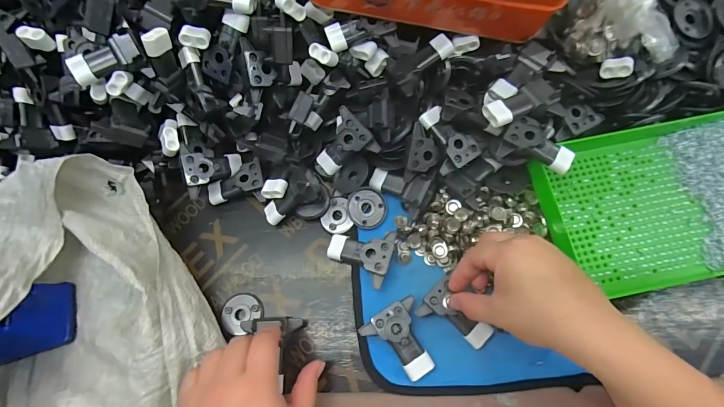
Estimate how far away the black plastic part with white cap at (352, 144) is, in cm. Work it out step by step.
Edges: (364, 125), (318, 172)
Real span ≈ 6.7 cm
Span in the image = √((364 − 318)² + (172 − 125)²) = 66 px
Focal length ≈ 360 px
Distance = focal length × real span ÷ span in the image = 360 × 6.7 ÷ 66 = 36.5 cm
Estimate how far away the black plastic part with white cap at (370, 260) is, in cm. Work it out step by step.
Edges: (326, 252), (393, 252)
Real span ≈ 6.6 cm
Span in the image = 393 − 326 = 67 px
Distance = focal length × real span ÷ span in the image = 360 × 6.6 ÷ 67 = 35.5 cm
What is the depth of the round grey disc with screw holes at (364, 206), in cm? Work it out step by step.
Edges: (366, 187), (366, 229)
Real span ≈ 4.4 cm
Span in the image = 229 − 187 = 42 px
Distance = focal length × real span ÷ span in the image = 360 × 4.4 ÷ 42 = 37.7 cm
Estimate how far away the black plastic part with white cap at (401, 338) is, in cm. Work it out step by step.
Edges: (382, 310), (429, 372)
Real span ≈ 7.0 cm
Span in the image = √((429 − 382)² + (372 − 310)²) = 78 px
Distance = focal length × real span ÷ span in the image = 360 × 7.0 ÷ 78 = 32.3 cm
